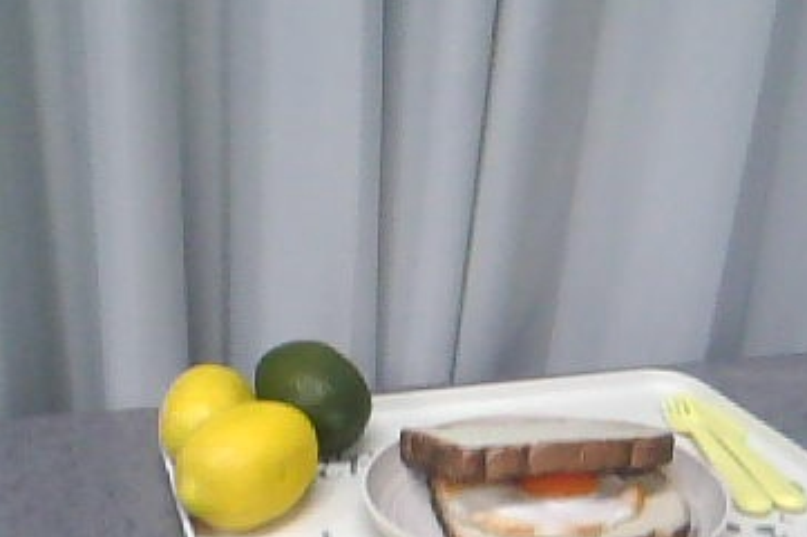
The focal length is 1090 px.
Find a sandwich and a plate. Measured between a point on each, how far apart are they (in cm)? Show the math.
Sandwich: at (526, 488), depth ≈ 57.8 cm
Plate: at (396, 491), depth ≈ 62.5 cm
Difference across the image ≈ 7.3 cm
Depth difference = 62.5 - 57.8 = 4.7 cm
Straight-line distance = √(difference across the image² + depth difference²) = √(7.3² + 4.7²) = 8.7 cm
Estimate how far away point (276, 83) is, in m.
0.683
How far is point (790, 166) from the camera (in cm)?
85.9
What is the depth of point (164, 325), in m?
0.721
